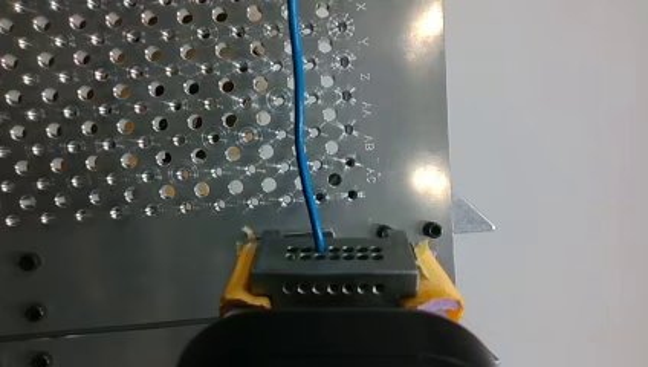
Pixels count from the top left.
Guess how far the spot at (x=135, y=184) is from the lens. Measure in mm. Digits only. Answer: 272
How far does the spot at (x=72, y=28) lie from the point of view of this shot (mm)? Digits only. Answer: 263
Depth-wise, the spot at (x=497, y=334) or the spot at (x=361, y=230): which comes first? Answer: spot at (x=361, y=230)
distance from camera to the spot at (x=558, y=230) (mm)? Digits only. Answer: 320
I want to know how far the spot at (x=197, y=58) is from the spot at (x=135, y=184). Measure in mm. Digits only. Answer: 82
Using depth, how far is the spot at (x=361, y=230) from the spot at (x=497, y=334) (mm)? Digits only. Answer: 135
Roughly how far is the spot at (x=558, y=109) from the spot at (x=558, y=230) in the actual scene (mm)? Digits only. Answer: 83
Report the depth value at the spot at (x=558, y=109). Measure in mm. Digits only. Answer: 308
